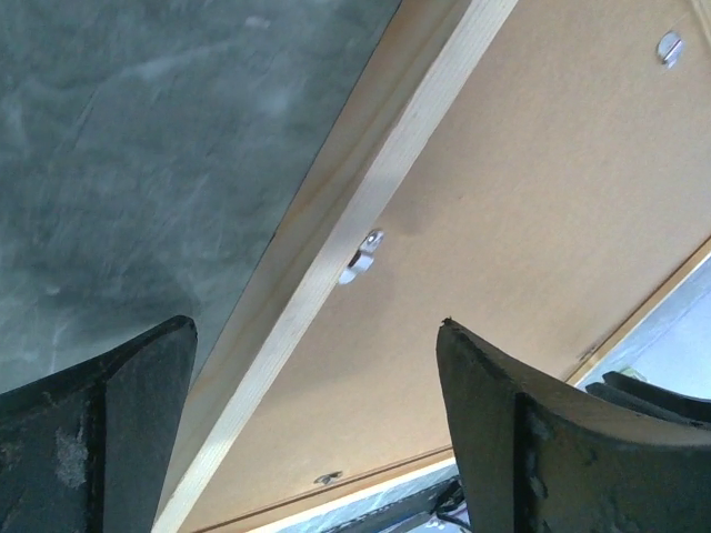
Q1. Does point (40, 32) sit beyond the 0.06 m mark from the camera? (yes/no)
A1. yes

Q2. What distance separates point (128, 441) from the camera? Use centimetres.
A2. about 9.8 cm

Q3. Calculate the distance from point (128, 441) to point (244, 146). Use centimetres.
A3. about 7.6 cm

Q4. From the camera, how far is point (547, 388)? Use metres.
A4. about 0.093 m

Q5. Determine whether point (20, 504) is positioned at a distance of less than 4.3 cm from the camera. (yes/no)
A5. no

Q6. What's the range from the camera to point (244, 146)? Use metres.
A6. about 0.124 m

